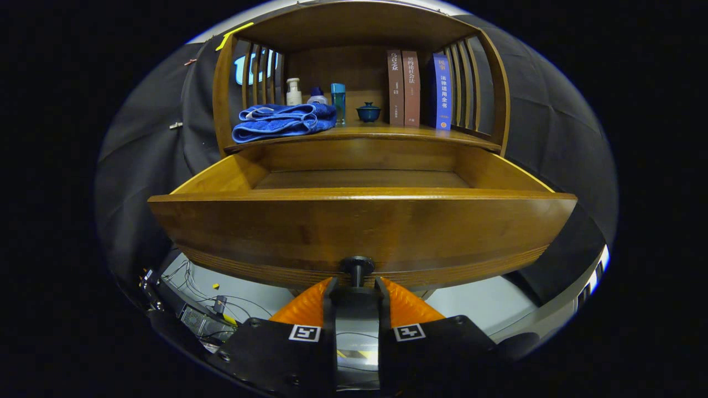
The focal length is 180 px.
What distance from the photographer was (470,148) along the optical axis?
30.8 centimetres

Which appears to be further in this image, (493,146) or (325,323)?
(493,146)

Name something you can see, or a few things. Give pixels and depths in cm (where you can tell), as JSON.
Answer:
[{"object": "white pump bottle", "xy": [293, 90], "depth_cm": 37.8}, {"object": "drawer", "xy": [362, 221], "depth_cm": 11.7}, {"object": "cabinet", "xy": [362, 21]}, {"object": "pale floor", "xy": [481, 304]}, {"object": "worktop", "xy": [381, 132], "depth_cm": 26.0}, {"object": "tall teal bottle", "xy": [338, 103], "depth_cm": 40.8}]

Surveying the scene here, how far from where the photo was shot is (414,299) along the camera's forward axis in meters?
0.099

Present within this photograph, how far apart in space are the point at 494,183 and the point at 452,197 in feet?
0.751

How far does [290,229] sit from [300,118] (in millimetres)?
235

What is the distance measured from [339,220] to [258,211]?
0.194ft

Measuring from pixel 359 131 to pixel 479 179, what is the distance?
251 millimetres

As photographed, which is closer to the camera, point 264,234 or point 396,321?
point 396,321

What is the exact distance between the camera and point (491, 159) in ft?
0.813

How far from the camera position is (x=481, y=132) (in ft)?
0.980

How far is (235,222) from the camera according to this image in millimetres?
123

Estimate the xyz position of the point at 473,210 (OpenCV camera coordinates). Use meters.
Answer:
(0.082, 0.004, 0.111)

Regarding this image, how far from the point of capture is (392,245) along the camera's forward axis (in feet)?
0.421

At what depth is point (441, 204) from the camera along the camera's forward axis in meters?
0.109

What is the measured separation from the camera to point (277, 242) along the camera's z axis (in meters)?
0.131

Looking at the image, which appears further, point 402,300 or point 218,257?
point 218,257

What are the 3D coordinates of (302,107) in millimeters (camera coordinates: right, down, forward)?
(-99, -201, 265)
